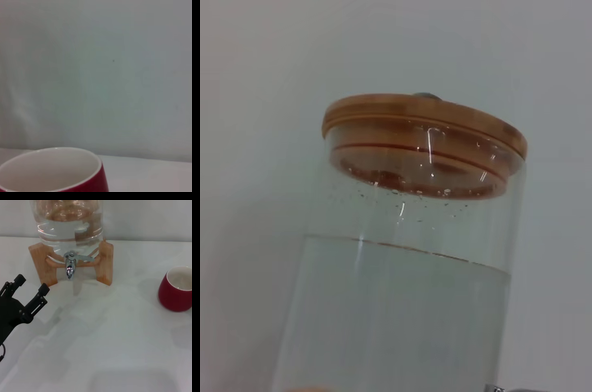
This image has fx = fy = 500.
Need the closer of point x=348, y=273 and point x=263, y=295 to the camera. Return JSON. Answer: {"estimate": "point x=348, y=273"}
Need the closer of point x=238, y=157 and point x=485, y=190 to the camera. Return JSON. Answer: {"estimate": "point x=485, y=190"}
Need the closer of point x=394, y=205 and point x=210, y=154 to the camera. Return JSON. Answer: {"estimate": "point x=394, y=205"}
